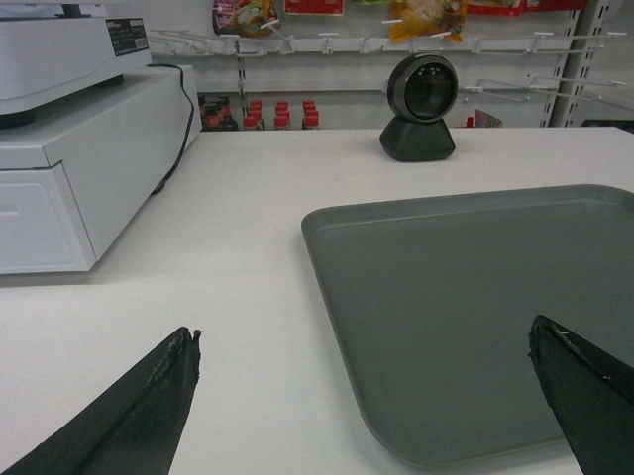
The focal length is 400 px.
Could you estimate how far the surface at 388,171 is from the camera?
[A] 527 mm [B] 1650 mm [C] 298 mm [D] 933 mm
A
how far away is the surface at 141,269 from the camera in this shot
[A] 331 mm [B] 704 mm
A
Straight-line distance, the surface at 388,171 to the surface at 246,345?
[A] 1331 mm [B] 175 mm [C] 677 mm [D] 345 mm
D
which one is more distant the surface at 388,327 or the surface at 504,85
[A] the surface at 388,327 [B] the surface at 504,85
B
